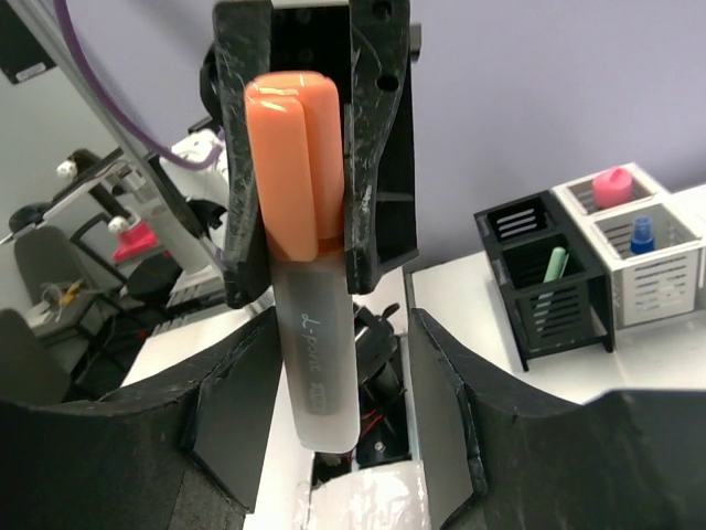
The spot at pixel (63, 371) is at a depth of 1747 millimeters.
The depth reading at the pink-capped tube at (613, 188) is 516 millimeters.
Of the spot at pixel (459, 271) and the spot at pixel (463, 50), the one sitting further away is the spot at pixel (459, 271).
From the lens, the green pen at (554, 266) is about 513 millimeters away.
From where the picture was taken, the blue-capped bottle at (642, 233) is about 449 millimeters away.
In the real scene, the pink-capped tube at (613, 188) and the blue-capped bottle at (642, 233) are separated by 89 millimeters, point to point.
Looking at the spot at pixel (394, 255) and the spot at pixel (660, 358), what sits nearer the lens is the spot at pixel (394, 255).
